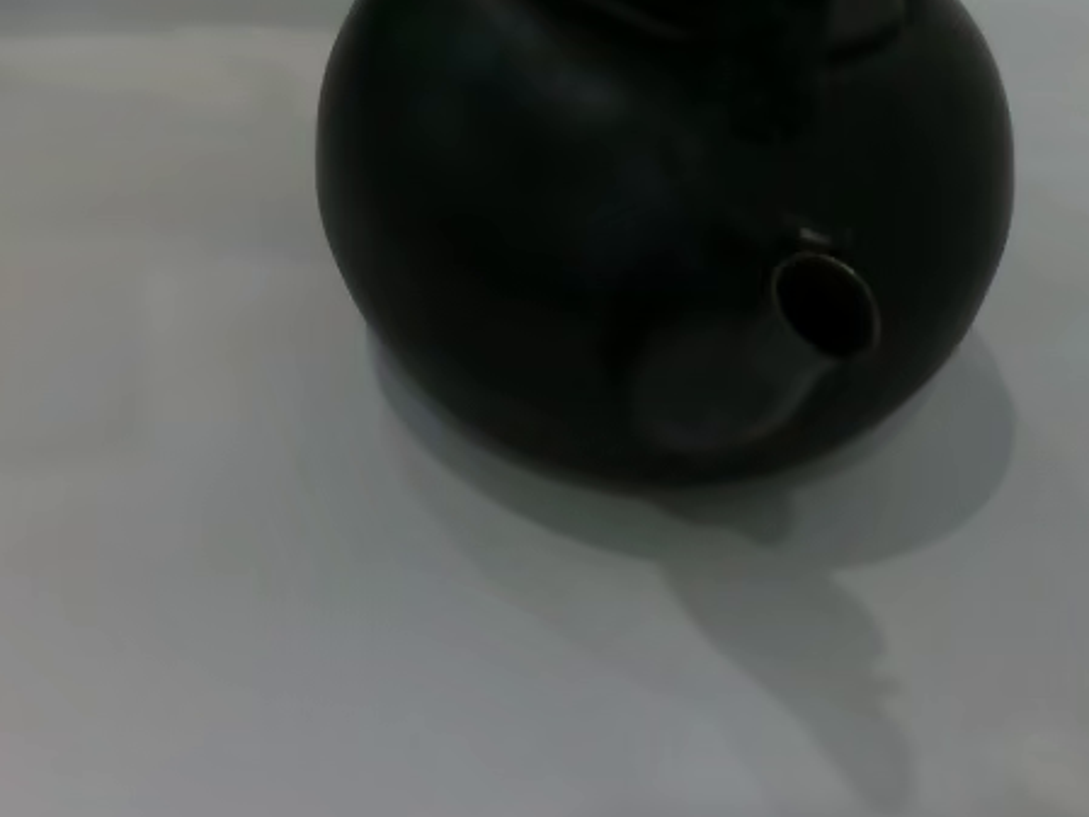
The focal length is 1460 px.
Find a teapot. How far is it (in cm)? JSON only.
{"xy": [668, 212], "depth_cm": 22.8}
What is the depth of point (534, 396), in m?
0.250
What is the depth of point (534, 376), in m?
0.247
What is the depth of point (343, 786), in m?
0.231
